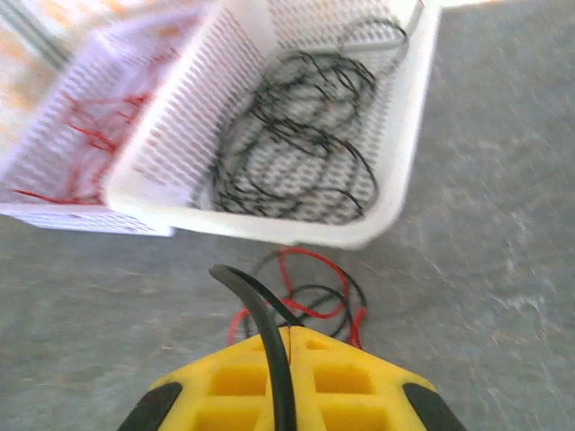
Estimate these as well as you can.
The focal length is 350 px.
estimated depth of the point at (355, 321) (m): 0.290
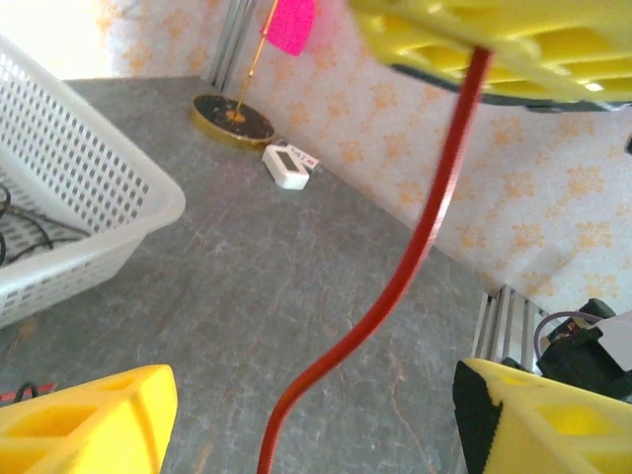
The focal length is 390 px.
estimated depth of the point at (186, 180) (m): 0.527
